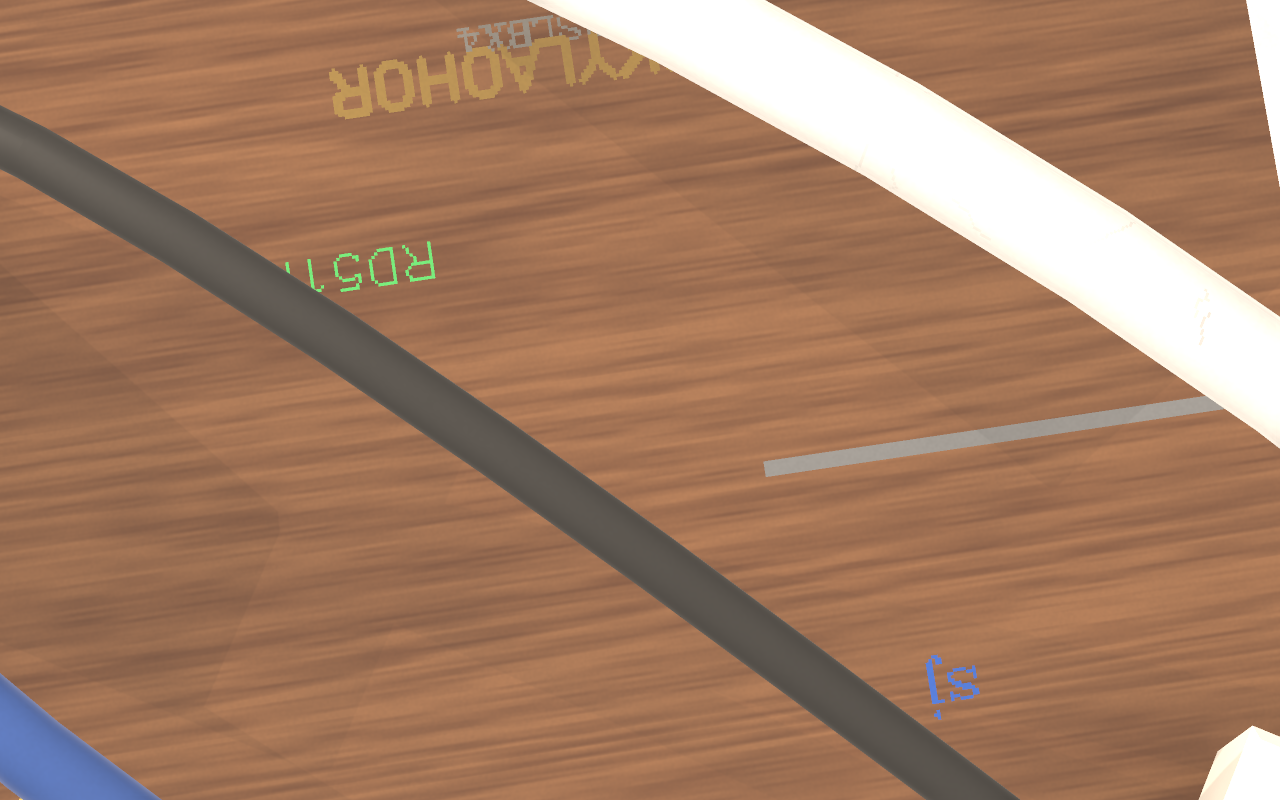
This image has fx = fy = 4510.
Q1. For pixel (284, 187) and pixel (64, 767), which is farther from the camera?
a) pixel (284, 187) b) pixel (64, 767)
A1. a)

Q2. Let me know the depth of pixel (162, 673).
a) 84.8 cm b) 21.6 cm c) 168.2 cm d) 42.8 cm
A2. a)

Q3. Estimate how far from the lens pixel (703, 417) is.
a) 376.0 cm b) 787.5 cm c) 179.6 cm d) 85.7 cm
A3. d)

Q4. Please report the distance between the lens and pixel (1269, 792).
a) 160.5 cm b) 324.0 cm c) 79.5 cm d) 653.9 cm
A4. c)

Q5. Where along the depth axis is pixel (88, 706), counting from the camera?
a) 141.7 cm b) 84.7 cm
A5. b)

